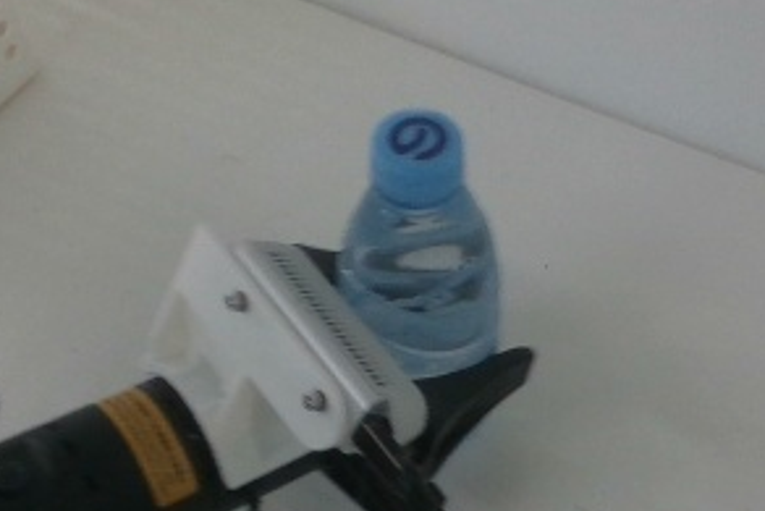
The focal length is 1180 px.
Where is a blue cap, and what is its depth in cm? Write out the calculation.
Pixel: (420, 140)
Edge pixels: (417, 111), (417, 205)
Size in pixels = 205 - 111 = 94 px
Real size: about 3.0 cm
Distance from the camera = focal length * real size / size in pixels = 1180 * 3.0 / 94 = 37.7 cm
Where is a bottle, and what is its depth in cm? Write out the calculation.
Pixel: (420, 260)
Edge pixels: (344, 243), (491, 243)
Size in pixels = 491 - 344 = 147 px
Real size: about 4.9 cm
Distance from the camera = focal length * real size / size in pixels = 1180 * 4.9 / 147 = 39.3 cm
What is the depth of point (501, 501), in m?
0.52
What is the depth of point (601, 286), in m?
0.58
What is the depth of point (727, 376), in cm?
54.7
